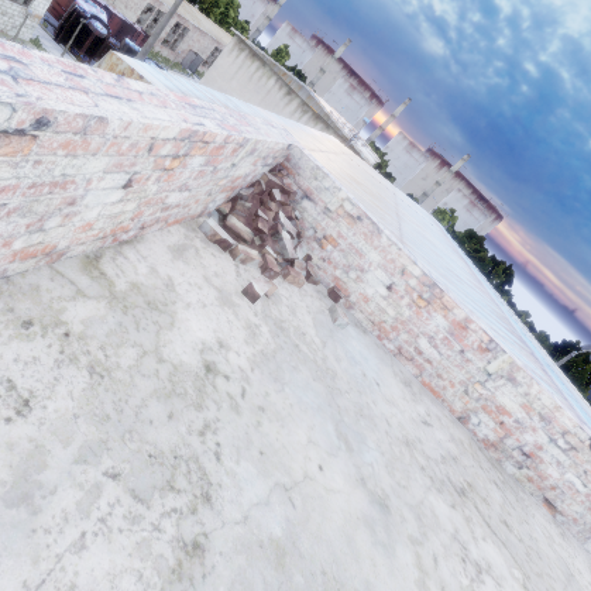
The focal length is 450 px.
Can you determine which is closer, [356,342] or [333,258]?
[356,342]

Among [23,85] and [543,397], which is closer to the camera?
[23,85]

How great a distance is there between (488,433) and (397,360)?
3.66ft

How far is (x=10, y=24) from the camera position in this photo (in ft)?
74.7

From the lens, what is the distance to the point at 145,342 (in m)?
2.04

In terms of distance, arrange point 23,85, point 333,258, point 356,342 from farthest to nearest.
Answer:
point 333,258, point 356,342, point 23,85

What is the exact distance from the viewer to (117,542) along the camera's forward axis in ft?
4.46

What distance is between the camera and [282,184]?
4347mm

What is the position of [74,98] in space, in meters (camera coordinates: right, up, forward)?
(-0.66, 0.59, 1.25)

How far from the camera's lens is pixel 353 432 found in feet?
9.68

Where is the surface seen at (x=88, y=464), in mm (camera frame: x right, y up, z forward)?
(-672, -542, 1443)

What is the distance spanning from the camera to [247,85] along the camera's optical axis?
39479 millimetres

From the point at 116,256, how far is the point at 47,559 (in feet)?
4.82

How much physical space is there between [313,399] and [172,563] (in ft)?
4.91

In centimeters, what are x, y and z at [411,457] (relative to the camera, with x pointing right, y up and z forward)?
(79, -111, 333)

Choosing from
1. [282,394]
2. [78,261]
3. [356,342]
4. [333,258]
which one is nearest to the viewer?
[78,261]

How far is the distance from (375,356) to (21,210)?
3428 mm

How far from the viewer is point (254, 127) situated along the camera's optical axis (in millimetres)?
3200

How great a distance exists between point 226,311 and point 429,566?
68.8 inches

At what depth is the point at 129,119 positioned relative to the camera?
146cm

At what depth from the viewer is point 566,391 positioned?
674 centimetres

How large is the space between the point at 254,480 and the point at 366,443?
3.84ft

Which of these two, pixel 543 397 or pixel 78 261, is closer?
pixel 78 261
